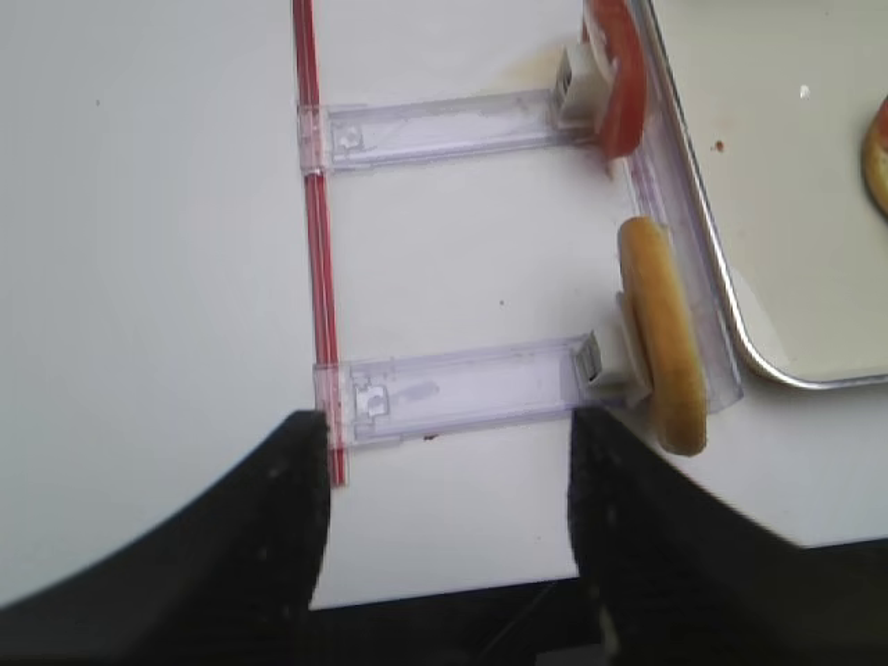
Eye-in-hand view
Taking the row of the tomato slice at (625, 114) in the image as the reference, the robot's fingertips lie below it.
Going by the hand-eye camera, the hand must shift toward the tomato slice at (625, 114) up.
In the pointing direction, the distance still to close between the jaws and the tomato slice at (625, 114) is 21 cm.
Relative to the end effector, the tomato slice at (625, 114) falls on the right.
